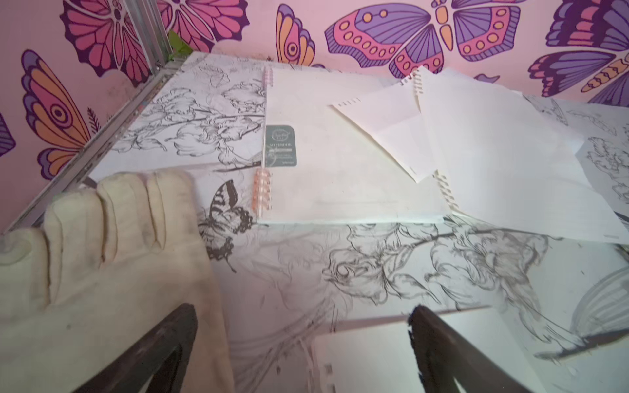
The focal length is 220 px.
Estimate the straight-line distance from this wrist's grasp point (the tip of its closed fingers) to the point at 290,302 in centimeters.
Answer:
7.4

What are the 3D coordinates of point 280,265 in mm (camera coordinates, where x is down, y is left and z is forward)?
(55, 20, 179)

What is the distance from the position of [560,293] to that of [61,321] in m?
0.36

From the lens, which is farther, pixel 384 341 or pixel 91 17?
pixel 91 17

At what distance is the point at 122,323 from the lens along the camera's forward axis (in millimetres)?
130

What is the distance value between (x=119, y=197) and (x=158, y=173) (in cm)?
3.4

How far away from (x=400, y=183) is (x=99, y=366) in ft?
0.85

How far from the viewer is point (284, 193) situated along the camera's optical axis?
214 millimetres

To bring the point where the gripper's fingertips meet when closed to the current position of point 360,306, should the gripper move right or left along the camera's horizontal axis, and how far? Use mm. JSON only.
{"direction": "right", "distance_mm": 42}

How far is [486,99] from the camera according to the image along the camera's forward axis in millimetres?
347

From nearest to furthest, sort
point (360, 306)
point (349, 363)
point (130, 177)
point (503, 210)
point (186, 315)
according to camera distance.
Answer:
point (186, 315) → point (349, 363) → point (360, 306) → point (130, 177) → point (503, 210)

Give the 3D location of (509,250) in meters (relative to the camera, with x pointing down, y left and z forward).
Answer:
(0.050, -0.191, 0.205)

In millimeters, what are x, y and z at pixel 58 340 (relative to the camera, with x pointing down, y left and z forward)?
(78, 138, 124)

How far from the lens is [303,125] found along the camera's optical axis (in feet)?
0.91

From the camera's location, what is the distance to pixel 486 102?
0.34 meters

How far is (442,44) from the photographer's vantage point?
372 millimetres

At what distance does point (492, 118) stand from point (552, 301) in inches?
9.61

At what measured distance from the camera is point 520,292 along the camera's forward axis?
0.18 meters

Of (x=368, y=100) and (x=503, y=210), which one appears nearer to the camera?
(x=503, y=210)

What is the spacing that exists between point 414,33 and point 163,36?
1.409 feet

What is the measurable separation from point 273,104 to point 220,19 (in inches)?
8.03

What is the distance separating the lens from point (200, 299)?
14.2 cm

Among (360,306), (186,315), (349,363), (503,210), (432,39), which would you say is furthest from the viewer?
(432,39)

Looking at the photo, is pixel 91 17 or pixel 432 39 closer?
pixel 91 17

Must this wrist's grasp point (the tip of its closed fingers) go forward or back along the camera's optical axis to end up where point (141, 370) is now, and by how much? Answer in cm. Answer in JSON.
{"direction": "back", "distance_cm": 3.7}

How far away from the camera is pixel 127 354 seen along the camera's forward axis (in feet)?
0.20

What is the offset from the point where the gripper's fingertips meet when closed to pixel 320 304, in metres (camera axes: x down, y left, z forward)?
(0.027, -0.012, 0.069)
